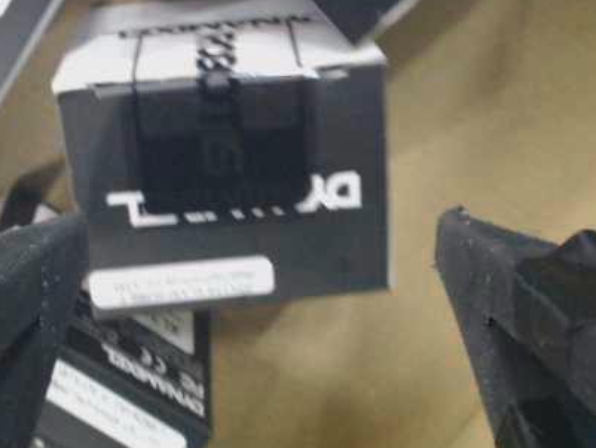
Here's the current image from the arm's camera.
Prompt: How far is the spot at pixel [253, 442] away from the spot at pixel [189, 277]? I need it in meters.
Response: 0.101m

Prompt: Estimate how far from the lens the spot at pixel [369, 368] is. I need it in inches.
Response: 10.3in

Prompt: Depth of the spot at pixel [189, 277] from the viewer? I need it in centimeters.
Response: 18.3cm

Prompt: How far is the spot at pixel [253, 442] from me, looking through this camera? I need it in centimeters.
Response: 27.0cm

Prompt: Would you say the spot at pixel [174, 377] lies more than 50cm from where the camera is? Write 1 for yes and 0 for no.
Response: 0

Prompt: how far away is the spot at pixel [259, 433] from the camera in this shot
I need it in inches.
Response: 10.6in

